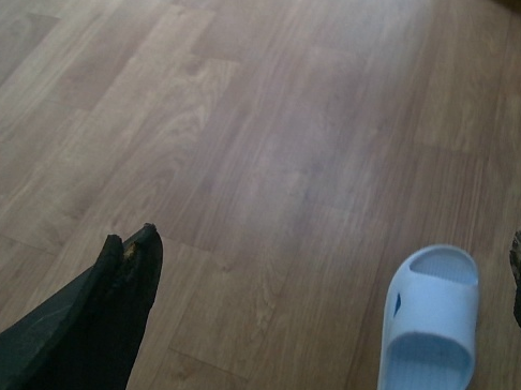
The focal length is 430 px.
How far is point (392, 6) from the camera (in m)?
0.722
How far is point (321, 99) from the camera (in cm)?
65.1
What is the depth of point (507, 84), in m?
0.613
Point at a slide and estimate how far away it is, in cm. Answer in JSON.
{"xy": [433, 320], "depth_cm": 39.8}
